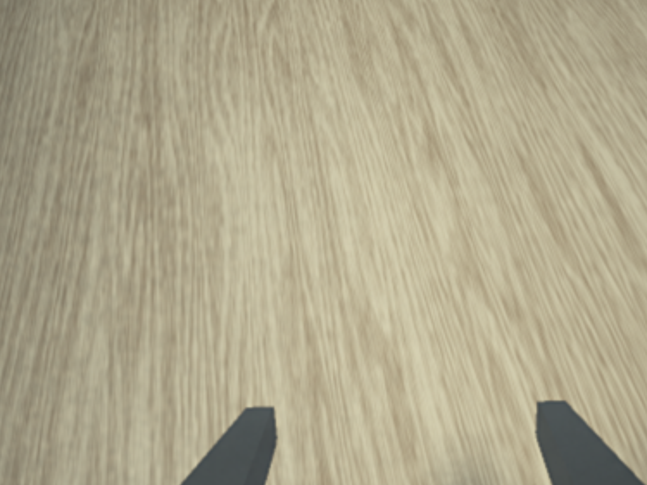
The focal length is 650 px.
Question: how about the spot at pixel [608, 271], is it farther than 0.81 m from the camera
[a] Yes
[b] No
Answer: b

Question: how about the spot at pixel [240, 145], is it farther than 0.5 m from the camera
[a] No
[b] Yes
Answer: a

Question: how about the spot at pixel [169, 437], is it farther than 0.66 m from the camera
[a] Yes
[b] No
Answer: b

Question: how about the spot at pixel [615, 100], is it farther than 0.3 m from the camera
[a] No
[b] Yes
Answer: b

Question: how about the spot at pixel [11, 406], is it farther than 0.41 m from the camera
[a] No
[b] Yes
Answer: a

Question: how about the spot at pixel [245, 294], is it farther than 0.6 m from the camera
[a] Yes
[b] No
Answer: b

